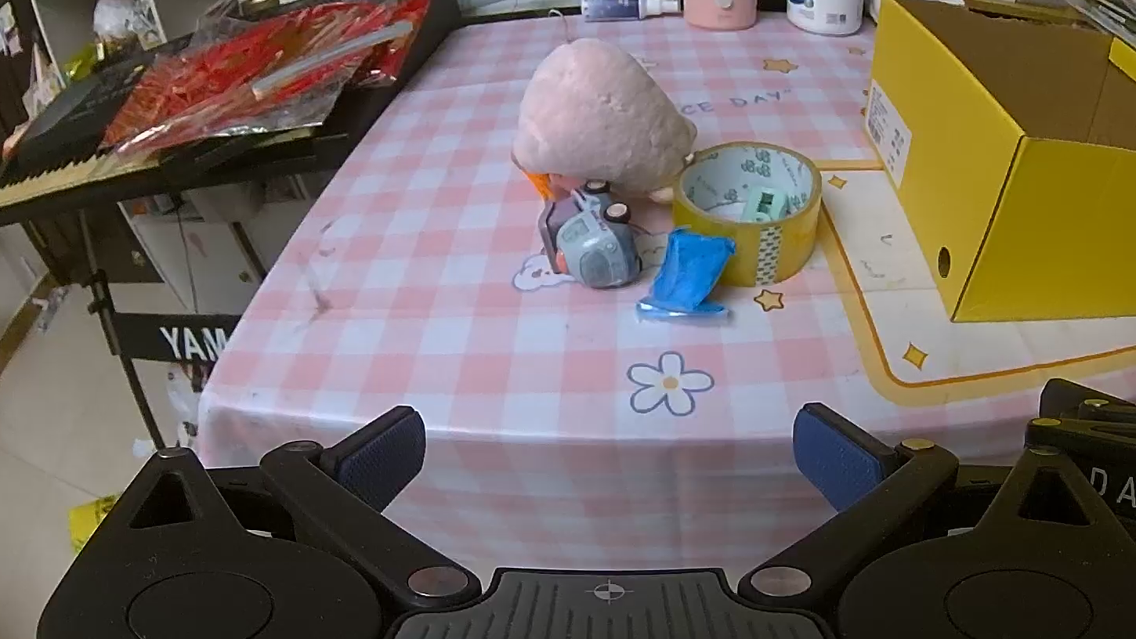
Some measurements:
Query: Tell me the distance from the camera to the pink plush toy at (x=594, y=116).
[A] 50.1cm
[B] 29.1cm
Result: B
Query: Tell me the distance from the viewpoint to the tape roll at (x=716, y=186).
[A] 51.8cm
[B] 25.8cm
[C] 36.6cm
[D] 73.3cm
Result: C
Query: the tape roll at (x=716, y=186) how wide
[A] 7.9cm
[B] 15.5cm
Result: A
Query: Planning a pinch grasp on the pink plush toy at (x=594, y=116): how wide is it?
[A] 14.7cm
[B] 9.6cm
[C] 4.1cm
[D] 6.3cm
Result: B
